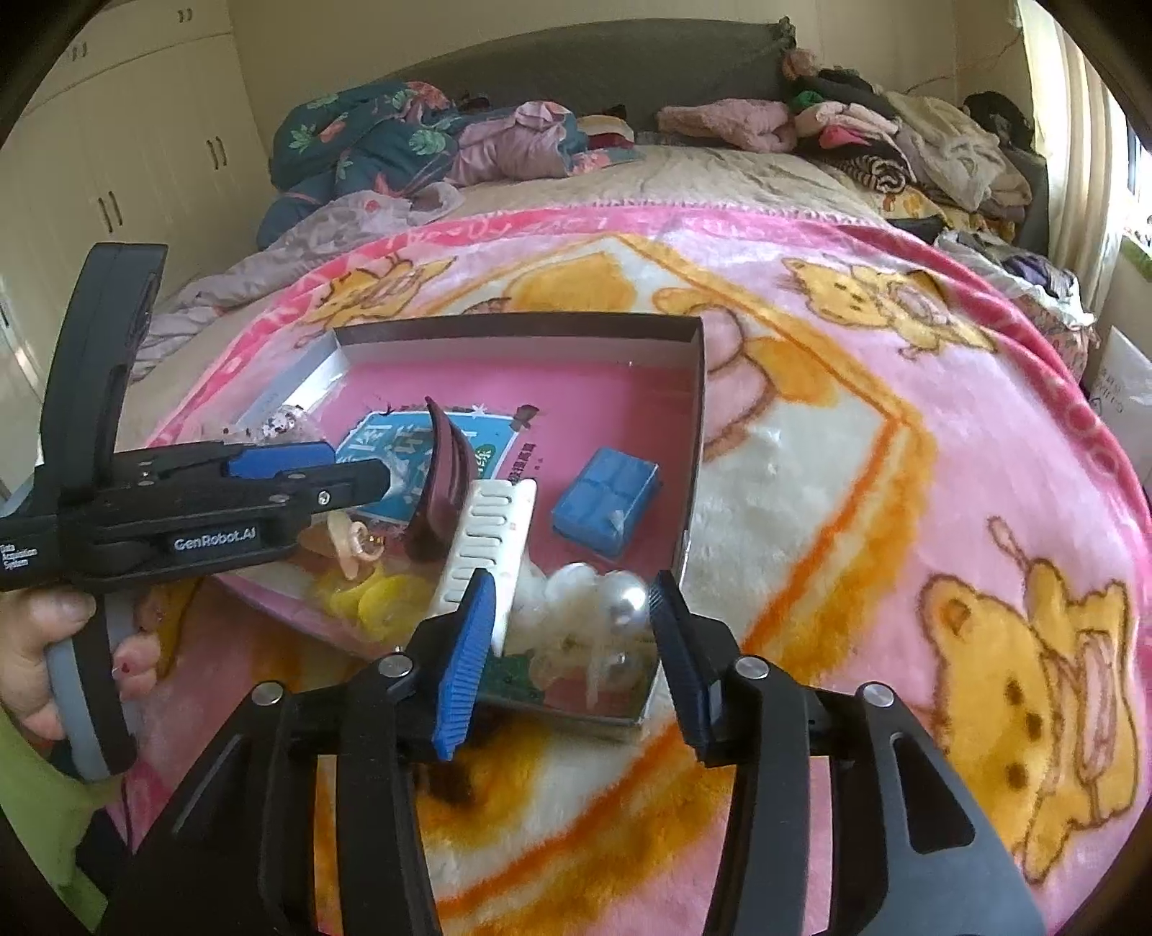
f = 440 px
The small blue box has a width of 3 cm.
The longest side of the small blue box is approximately 4 cm.
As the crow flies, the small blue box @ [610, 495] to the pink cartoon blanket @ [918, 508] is 16 cm.
